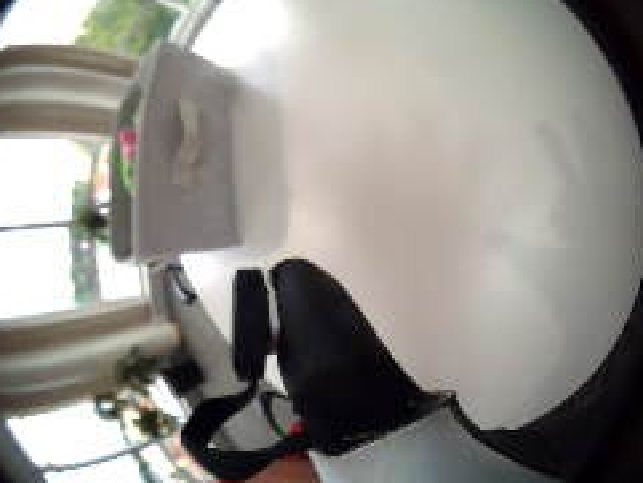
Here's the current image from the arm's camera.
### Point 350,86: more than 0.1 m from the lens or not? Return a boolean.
True

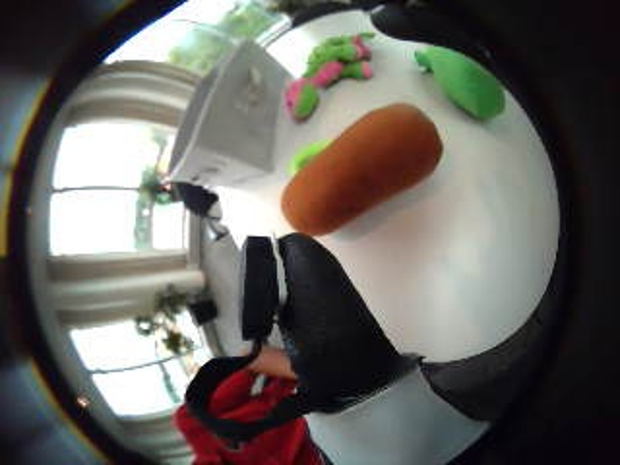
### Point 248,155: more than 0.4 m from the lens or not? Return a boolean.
False

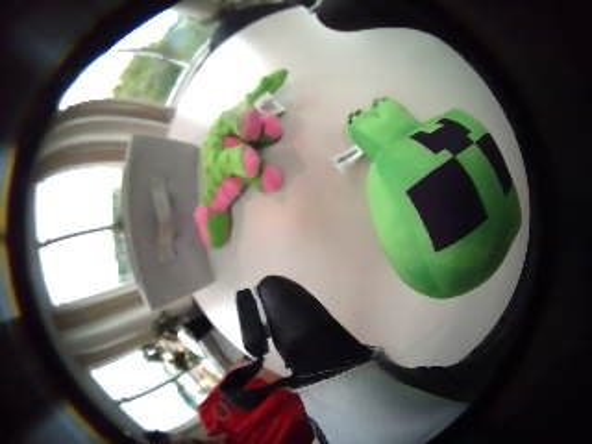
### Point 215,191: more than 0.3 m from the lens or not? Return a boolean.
False

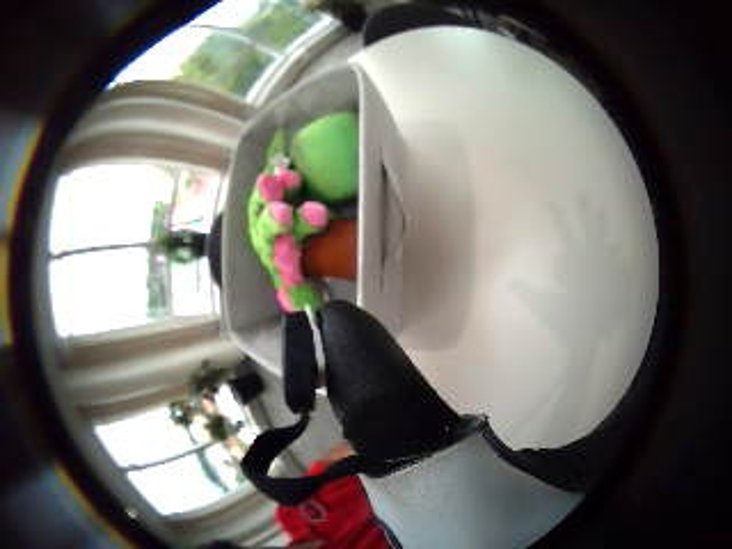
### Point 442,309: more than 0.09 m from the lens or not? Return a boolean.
True

